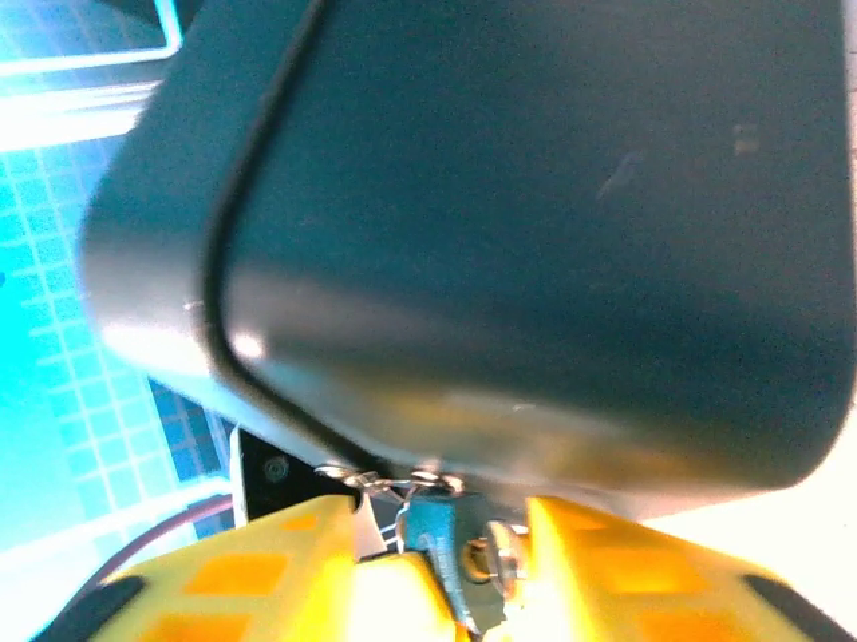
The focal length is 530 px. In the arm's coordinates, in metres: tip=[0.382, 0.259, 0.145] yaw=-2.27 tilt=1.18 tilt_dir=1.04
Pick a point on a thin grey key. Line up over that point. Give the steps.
Thin grey key: at (500, 561)
Spot straight below the gripper: (492, 500)
Offset right in the picture ~ 0.005 m
Offset up in the picture ~ -0.012 m
Picture right, in the arm's axes = (cos(yaw), sin(yaw)) = (cos(-2.27), sin(-2.27)) = (-0.644, -0.765)
Picture up, in the arm's axes = (-sin(yaw), cos(yaw)) = (0.765, -0.644)
Move = offset right * picture right + offset up * picture up = 0.005 * (-0.644, -0.765) + (-0.012) * (0.765, -0.644) = (-0.012, 0.004) m
New position = tip + move = (0.382, 0.259) + (-0.012, 0.004) = (0.370, 0.263) m
Length of the move = sqrt((-0.012)**2 + 0.004**2) = 0.013 m
Lined up to begin with (within 0.02 m)? 0.013 < 0.02, so yes
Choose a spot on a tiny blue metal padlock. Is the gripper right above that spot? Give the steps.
Tiny blue metal padlock: at (430, 526)
Spot straight below the gripper: (492, 500)
Offset right in the picture ~ -0.007 m
Offset up in the picture ~ -0.011 m
Picture right, in the arm's axes = (cos(yaw), sin(yaw)) = (cos(-2.27), sin(-2.27)) = (-0.644, -0.765)
Picture up, in the arm's axes = (-sin(yaw), cos(yaw)) = (0.765, -0.644)
Move = offset right * picture right + offset up * picture up = -0.007 * (-0.644, -0.765) + (-0.011) * (0.765, -0.644) = (-0.004, 0.012) m
New position = tip + move = (0.382, 0.259) + (-0.004, 0.012) = (0.378, 0.271) m
Length of the move = sqrt((-0.004)**2 + 0.012**2) = 0.013 m
Lined up (within 0.02 m)? 0.013 < 0.02, so yes
